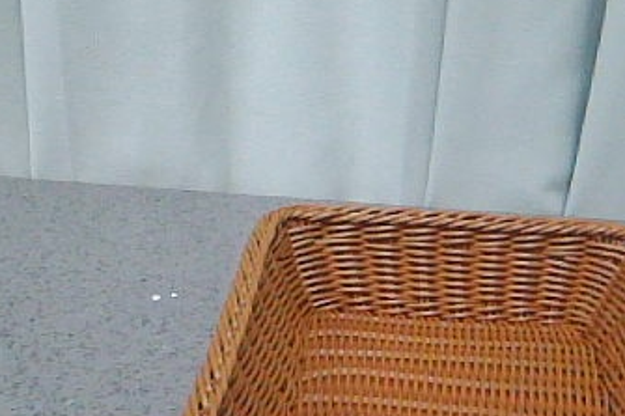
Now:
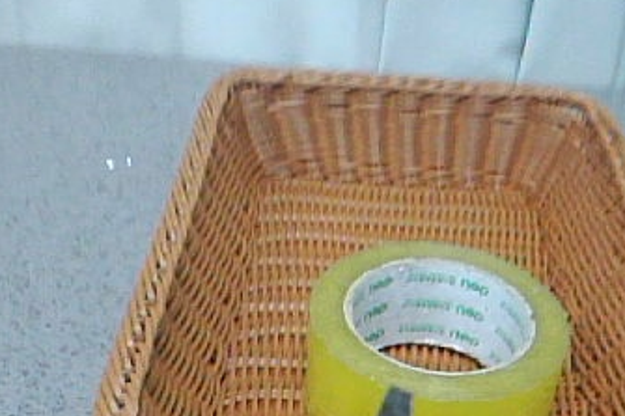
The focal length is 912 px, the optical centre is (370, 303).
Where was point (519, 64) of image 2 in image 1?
[566, 199]
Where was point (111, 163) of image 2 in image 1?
[156, 296]
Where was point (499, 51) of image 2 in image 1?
[545, 186]
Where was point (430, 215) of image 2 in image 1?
[481, 351]
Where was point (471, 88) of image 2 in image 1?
[521, 222]
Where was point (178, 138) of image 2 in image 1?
[223, 272]
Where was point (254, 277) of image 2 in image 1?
[299, 415]
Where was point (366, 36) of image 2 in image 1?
[413, 172]
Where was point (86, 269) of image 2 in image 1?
[126, 406]
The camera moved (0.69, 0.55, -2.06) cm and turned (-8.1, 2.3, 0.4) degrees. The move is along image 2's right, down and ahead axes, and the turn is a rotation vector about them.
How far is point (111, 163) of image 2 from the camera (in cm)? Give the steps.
Same point in image 1: (156, 296)
Lens distortion: small
Without the rotation = (156, 296) rotated by (8.1, -2.3, -0.4) degrees = (114, 167)
Disparity in y = 167 - 163 = 4 px, too small to triangulate
Estimated depth: about 59.5 cm
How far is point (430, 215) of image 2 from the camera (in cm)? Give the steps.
Same point in image 1: (481, 351)
Lens distortion: small
Without the rotation = (481, 351) rotated by (8.1, -2.3, -0.4) degrees = (444, 221)
Disparity in x = 444 - 430 = 14 px
Pixels from centre = 444 - 370 = 74 px
Depth = (focal length * move right - pixels from centre * move ahead) / disparity = (912 * 0.69 - 74 * (-2.06)) / 14 = (629.28 - (-152.44)) / 14 = 781.72 / 14 = 55.8 cm
